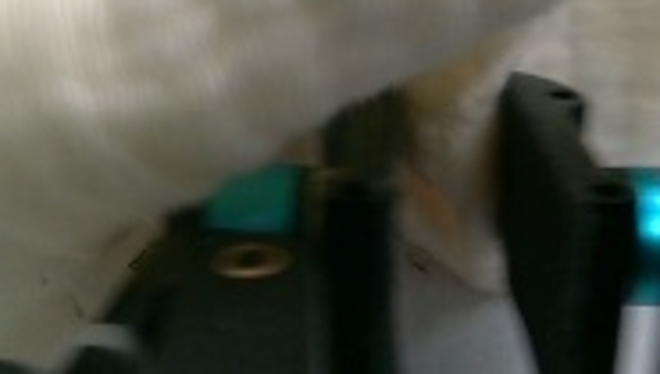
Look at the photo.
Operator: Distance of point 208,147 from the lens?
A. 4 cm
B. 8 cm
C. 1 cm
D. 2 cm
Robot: B. 8 cm
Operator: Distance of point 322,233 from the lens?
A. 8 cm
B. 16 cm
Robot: A. 8 cm
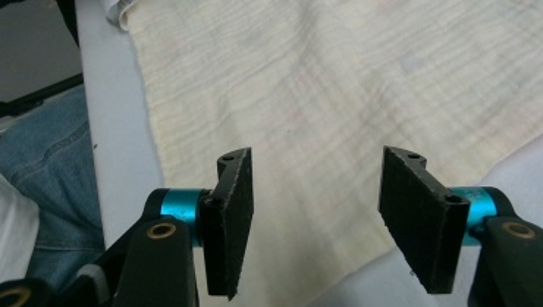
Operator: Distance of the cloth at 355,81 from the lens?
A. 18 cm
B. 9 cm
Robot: A. 18 cm
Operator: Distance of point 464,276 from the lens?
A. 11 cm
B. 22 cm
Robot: A. 11 cm
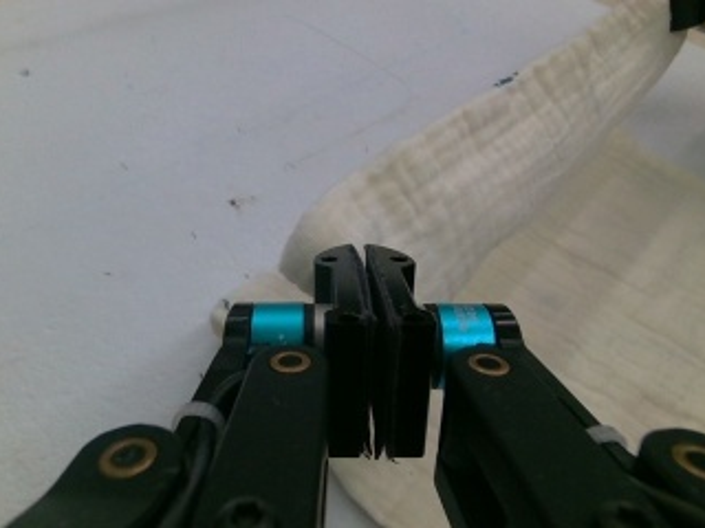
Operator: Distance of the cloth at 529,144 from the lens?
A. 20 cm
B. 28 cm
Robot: A. 20 cm
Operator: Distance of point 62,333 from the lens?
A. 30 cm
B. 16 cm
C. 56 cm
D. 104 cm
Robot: B. 16 cm
